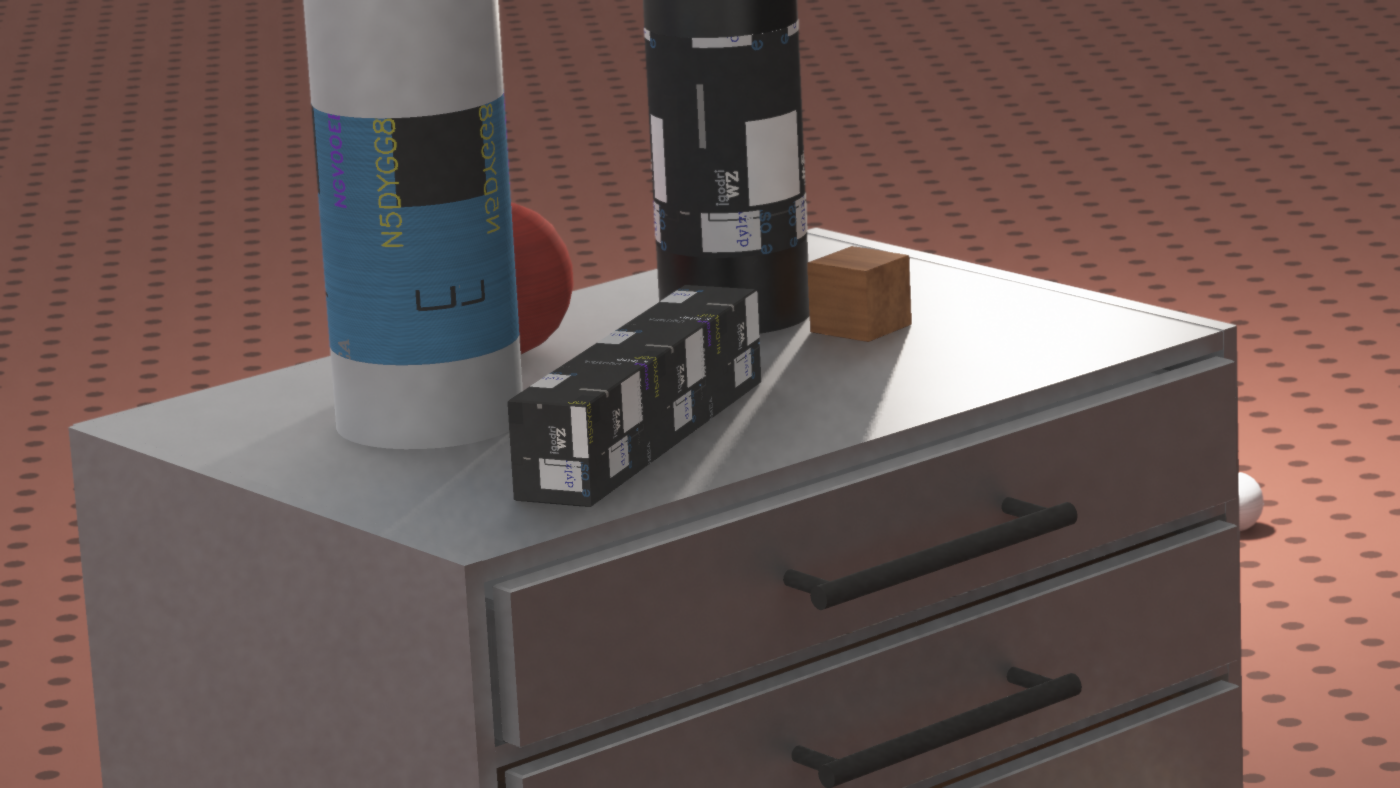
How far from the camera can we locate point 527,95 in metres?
4.26

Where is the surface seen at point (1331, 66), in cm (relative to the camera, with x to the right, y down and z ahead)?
(62.3, -32.3, 420.7)

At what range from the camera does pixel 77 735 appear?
8.503ft

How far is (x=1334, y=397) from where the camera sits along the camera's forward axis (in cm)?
313.7

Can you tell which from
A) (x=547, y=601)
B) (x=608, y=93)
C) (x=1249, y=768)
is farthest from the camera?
(x=608, y=93)

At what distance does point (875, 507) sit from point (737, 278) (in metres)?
0.21

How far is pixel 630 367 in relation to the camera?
1.89 metres

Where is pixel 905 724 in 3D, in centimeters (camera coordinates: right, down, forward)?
(9.4, 15.2, 196.1)

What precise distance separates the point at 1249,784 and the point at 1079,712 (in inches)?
16.28

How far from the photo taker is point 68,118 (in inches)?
167.85

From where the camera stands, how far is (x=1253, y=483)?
2.84m

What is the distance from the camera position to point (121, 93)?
436.5 centimetres

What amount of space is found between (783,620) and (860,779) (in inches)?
3.85

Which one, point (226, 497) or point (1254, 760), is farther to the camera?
point (1254, 760)

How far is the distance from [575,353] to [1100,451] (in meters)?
0.27

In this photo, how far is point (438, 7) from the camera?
74.64 inches

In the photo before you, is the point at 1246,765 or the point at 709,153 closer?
the point at 709,153
